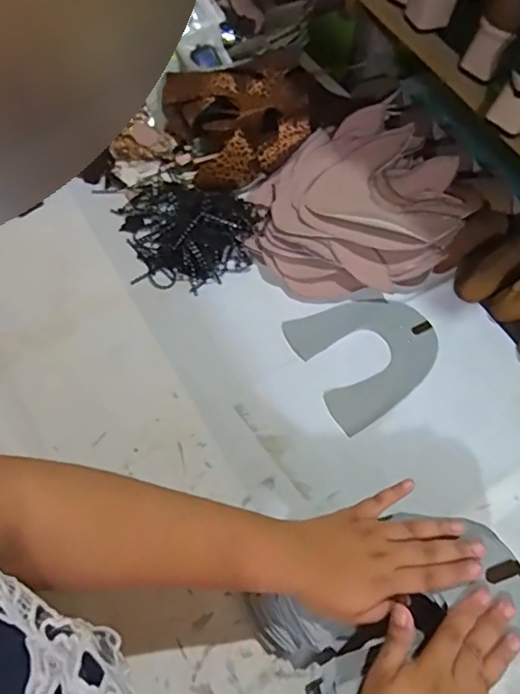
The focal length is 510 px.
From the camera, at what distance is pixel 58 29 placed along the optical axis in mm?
607

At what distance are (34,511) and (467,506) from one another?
0.40m

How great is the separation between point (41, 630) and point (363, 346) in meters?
0.44

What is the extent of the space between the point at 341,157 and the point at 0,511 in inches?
22.73

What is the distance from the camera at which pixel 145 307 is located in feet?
1.98

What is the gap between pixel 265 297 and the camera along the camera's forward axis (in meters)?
0.62

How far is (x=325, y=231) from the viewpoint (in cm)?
60.8

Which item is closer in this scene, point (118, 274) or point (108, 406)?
point (108, 406)

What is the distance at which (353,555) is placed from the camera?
393 mm

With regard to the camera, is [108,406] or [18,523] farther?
[108,406]

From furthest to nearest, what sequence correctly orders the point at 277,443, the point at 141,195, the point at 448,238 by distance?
the point at 141,195 > the point at 448,238 > the point at 277,443

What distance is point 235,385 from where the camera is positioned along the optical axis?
0.56m

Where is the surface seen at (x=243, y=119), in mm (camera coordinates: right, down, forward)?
(-22, -296, 668)

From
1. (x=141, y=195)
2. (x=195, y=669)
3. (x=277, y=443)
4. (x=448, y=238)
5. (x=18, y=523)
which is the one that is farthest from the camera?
(x=141, y=195)

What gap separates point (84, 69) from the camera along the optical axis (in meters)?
0.69

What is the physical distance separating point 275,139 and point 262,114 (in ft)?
0.11

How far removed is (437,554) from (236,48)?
72.4 cm

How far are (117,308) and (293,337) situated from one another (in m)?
0.21

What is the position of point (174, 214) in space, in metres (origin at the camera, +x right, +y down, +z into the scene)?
(-0.112, -0.173, 0.672)

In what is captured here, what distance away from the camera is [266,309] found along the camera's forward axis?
608mm

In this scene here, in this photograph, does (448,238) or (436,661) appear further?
(448,238)

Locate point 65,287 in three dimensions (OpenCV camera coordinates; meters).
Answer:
(-0.231, -0.071, 0.611)

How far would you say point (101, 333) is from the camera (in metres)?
0.58
